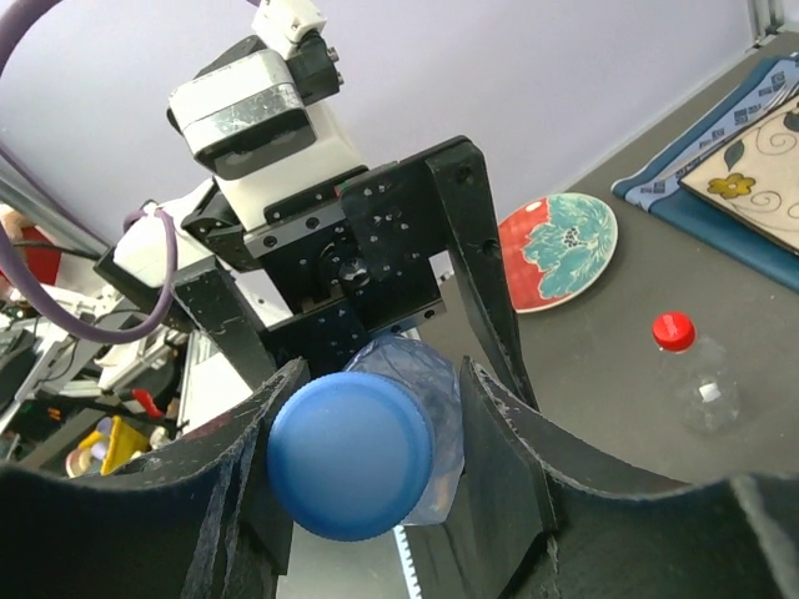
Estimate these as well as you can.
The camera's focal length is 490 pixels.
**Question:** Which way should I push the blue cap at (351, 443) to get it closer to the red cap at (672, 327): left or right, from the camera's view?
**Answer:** right

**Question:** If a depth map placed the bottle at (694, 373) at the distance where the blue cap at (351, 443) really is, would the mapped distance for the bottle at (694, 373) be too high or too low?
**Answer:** too low

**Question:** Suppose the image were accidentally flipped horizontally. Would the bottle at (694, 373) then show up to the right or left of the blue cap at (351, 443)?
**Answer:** left

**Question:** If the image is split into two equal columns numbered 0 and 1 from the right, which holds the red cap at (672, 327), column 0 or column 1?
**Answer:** column 0

